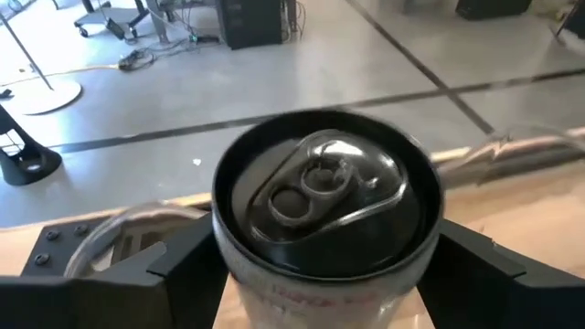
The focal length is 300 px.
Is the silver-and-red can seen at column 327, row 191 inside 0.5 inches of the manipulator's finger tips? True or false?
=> False.
